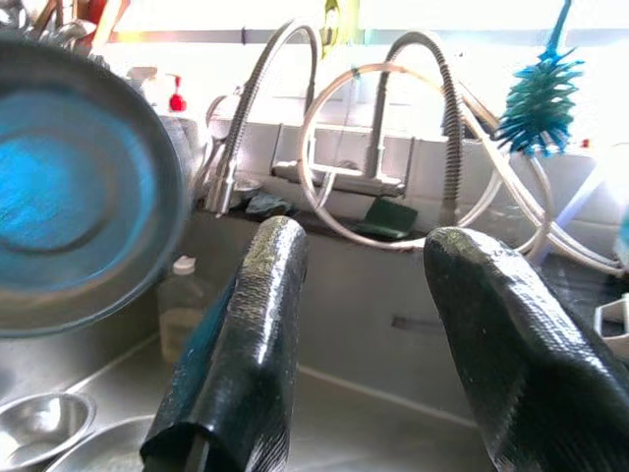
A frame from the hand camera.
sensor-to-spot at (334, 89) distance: 0.503 metres
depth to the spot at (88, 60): 0.219 metres
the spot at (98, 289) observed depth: 0.225 metres
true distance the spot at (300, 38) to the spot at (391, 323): 0.416 metres
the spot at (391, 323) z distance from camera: 0.515 metres
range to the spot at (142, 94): 0.231 metres
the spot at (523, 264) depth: 0.071 metres
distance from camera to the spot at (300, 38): 0.556 metres
